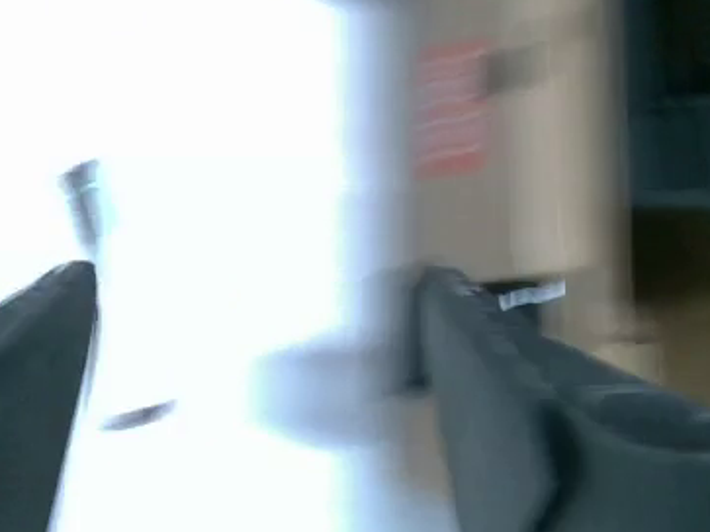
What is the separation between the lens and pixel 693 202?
345 mm

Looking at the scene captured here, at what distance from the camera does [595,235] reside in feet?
1.03

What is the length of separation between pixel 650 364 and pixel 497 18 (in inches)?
11.37

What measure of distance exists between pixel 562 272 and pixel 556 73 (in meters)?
0.08

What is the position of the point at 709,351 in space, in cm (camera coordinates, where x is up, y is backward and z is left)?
(-5.1, -50.0, -21.7)

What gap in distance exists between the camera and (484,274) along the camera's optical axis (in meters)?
0.35

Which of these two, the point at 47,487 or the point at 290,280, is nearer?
the point at 47,487

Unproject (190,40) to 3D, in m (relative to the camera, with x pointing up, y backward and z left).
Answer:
(0.129, -0.424, 0.094)

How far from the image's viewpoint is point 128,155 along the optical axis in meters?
0.40

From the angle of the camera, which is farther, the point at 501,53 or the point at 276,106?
the point at 276,106

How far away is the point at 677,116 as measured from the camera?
40.4 centimetres

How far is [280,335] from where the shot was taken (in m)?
0.43

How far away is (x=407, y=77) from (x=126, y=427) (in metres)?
0.25

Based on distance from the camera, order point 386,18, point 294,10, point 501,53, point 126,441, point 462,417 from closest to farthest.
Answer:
point 462,417 → point 501,53 → point 126,441 → point 294,10 → point 386,18

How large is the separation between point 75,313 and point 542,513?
8.5 cm

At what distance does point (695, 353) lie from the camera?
0.51m

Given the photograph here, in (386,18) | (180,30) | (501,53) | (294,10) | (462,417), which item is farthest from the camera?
(386,18)

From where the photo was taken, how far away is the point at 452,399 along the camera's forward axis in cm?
12.6

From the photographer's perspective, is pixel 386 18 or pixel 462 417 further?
pixel 386 18

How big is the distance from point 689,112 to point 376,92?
17.7 centimetres

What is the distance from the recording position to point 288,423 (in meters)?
0.43

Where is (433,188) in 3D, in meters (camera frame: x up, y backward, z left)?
(0.042, -0.412, -0.041)
